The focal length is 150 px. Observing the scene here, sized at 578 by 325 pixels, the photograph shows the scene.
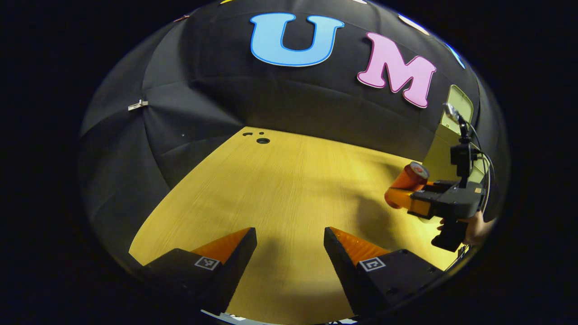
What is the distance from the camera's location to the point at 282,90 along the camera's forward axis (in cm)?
47.3

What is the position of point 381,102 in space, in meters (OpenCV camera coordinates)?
(0.364, -0.283, 0.428)

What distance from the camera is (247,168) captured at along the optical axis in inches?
15.94

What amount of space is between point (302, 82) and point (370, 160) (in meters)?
0.452

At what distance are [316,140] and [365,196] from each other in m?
0.373

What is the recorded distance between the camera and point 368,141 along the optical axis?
1.910ft

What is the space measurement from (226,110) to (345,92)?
1.637 feet

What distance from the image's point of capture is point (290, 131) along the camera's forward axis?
621mm

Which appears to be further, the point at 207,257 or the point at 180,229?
the point at 180,229

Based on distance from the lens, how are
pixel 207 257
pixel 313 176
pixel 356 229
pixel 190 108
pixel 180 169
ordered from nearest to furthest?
pixel 207 257 < pixel 356 229 < pixel 313 176 < pixel 190 108 < pixel 180 169

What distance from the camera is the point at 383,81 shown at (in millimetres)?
360

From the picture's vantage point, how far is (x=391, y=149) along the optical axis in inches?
23.12

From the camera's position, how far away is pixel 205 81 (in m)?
0.438

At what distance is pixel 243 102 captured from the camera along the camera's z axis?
52.5cm

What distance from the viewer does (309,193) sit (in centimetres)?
35.3

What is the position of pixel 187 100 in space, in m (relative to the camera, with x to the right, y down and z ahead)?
(-0.442, -0.323, 0.452)

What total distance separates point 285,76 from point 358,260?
568mm

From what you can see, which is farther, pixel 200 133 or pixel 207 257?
pixel 200 133

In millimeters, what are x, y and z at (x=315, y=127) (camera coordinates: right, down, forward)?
(113, -186, 584)

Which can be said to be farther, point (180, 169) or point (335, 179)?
point (180, 169)

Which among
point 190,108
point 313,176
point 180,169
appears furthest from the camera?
point 180,169

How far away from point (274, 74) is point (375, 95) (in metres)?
0.387

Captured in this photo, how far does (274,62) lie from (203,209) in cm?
54.6
